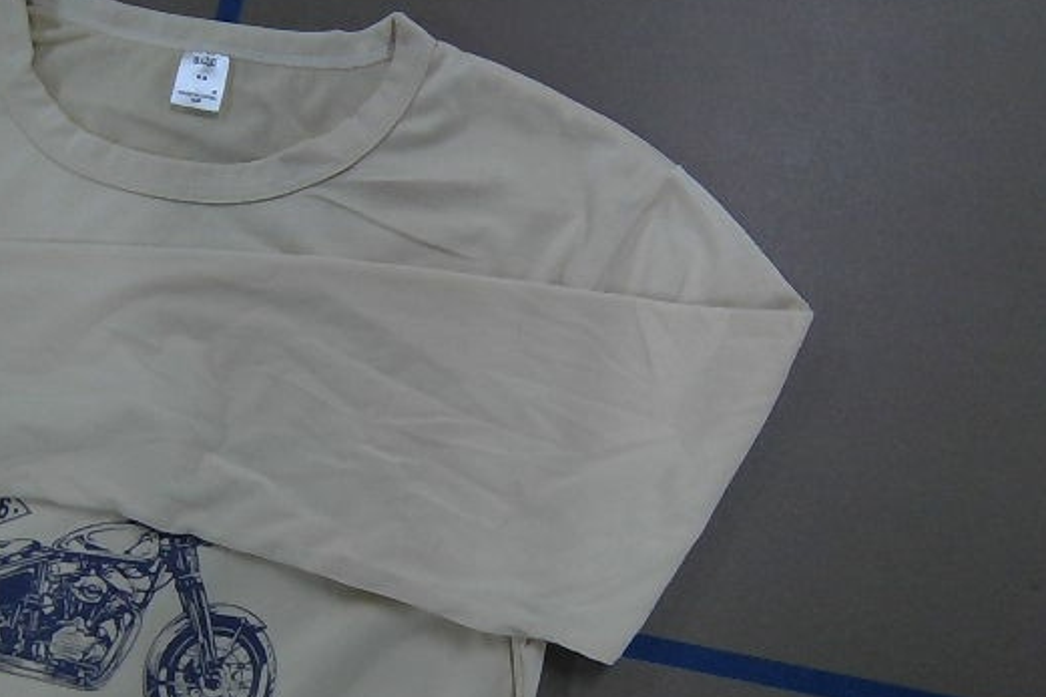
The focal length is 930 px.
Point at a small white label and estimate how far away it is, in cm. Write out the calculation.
Location: (203, 71)
Endpoints: (195, 107), (206, 52)
Span in the image = sqrt((206 - 195)^2 + (107 - 52)^2) = 56 px
True span: about 2.5 cm
Depth = focal length * true span / span in the image = 930 * 2.5 / 56 = 41.5 cm
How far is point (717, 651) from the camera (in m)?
0.357
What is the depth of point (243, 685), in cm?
35.7
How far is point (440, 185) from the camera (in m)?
0.386
